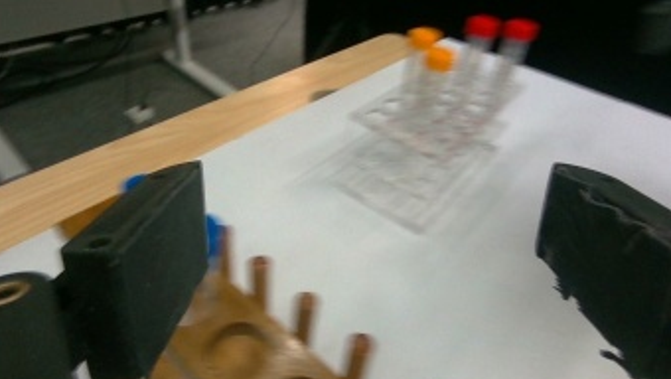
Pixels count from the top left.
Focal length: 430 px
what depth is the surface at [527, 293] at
That's 11.6 inches.
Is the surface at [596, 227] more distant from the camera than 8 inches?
no
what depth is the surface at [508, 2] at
41.6 inches or so.
